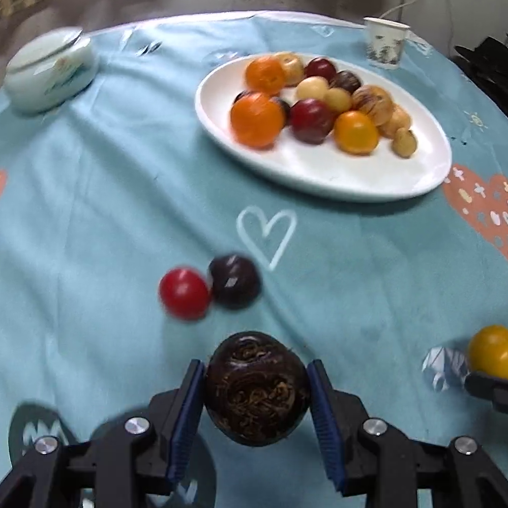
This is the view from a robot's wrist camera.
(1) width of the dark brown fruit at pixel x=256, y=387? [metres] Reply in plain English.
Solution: The dark brown fruit at pixel x=256, y=387 has a width of 0.041 metres.
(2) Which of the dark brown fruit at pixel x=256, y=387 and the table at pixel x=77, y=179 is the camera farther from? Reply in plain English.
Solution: Of the dark brown fruit at pixel x=256, y=387 and the table at pixel x=77, y=179, the camera is farther from the table.
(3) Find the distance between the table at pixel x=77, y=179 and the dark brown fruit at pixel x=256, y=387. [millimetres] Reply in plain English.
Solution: The distance from the table at pixel x=77, y=179 to the dark brown fruit at pixel x=256, y=387 is 240 millimetres.
